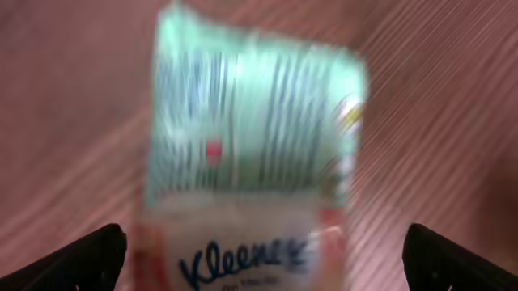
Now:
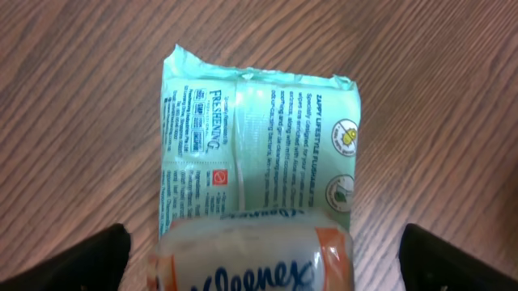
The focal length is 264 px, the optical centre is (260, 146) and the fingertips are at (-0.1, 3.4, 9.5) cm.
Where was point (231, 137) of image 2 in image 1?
[228, 109]
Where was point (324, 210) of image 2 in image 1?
[321, 191]
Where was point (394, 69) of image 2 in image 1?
[394, 59]
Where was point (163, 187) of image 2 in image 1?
[153, 158]
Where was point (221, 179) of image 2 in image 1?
[215, 152]
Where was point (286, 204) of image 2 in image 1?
[282, 181]
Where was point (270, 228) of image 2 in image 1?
[267, 204]
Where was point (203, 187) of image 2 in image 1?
[195, 160]
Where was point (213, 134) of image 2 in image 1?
[210, 105]
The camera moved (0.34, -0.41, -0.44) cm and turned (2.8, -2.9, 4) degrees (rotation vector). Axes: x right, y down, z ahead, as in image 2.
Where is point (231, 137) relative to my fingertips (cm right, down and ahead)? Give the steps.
Same point in image 1: (228, 109)
Lens distortion: small
Without the rotation = (228, 109) rotated by (-2.8, 2.9, -4) degrees = (240, 124)
Disparity in y = 124 − 137 = -13 px
Pixels from centre = 124 − 146 = -22 px
Depth = (focal length × move down − pixels from centre × move ahead) ÷ disparity = (264 × (-0.41) − (-22) × (-0.44)) ÷ (-13) = (-108.24 − 9.68) ÷ (-13) = -117.92 ÷ (-13) = 9.1 cm
Right of the camera = (x − centre x) × depth ÷ focal length = (231 − 260) × 9.1 ÷ 264 = -1.0 cm
Down from the camera = (y − centre y) × depth ÷ focal length = (137 − 146) × 9.1 ÷ 264 = -0.3 cm
Offset = (right, down, depth) − fingertips = (-1.0, -0.3, 9.1) − (-0.1, 3.4, 9.5) = (-0.9, -3.7, -0.4) cm
Between the fingers? no
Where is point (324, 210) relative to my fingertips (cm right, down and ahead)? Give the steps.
Same point in image 1: (321, 191)
Lens distortion: small
Without the rotation = (321, 191) rotated by (-2.8, 2.9, -4) degrees = (339, 200)
Disparity in x = 339 − 324 = 15 px
Pixels from centre = 339 − 260 = 79 px
Depth = (focal length × move right − pixels from centre × move ahead) ÷ disparity = (264 × 0.34 − 79 × (-0.44)) ÷ 15 = (89.76 − (-34.76)) ÷ 15 = 124.52 ÷ 15 = 8.3 cm
Right of the camera = (x − centre x) × depth ÷ focal length = (324 − 260) × 8.3 ÷ 264 = 2.0 cm
Down from the camera = (y − centre y) × depth ÷ focal length = (210 − 146) × 8.3 ÷ 264 = 2.0 cm
Offset = (right, down, depth) − fingertips = (2.0, 2.0, 8.3) − (-0.1, 3.4, 9.5) = (2.1, -1.4, -1.2) cm
Between the fingers? maybe
